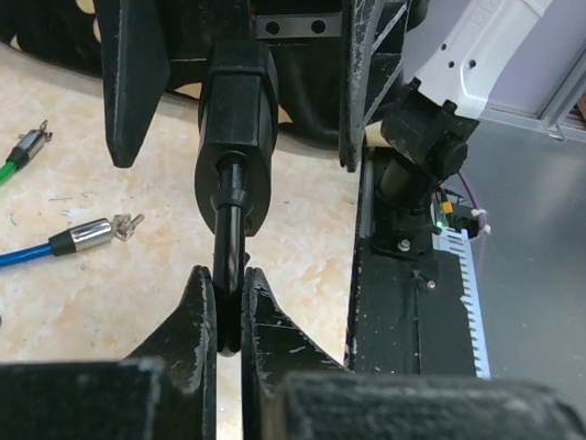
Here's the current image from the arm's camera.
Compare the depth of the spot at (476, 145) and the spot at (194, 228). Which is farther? the spot at (476, 145)
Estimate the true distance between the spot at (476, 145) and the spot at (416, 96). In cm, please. 27.9 centimeters
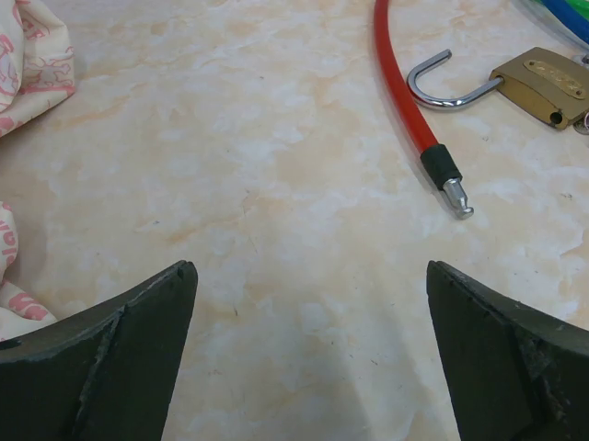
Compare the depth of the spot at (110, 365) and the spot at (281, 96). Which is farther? the spot at (281, 96)
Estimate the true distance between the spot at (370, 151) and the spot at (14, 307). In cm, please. 21.7 centimeters
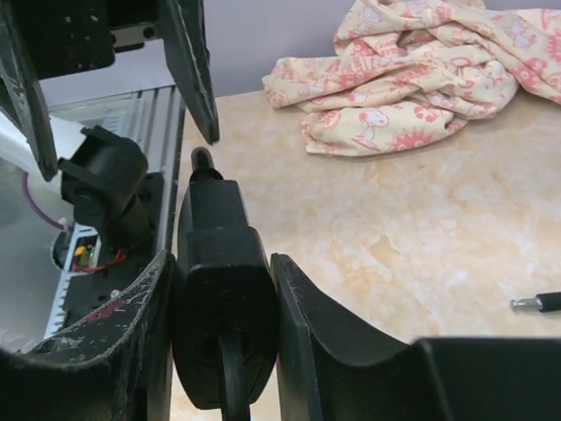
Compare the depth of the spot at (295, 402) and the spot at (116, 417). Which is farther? the spot at (295, 402)
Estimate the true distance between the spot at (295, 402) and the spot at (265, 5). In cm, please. 64.6 centimeters
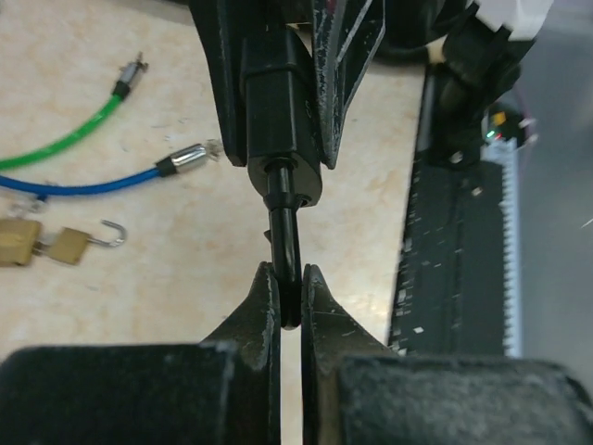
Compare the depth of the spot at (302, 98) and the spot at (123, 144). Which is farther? the spot at (123, 144)
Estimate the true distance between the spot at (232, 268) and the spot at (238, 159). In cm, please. 29.0 centimeters
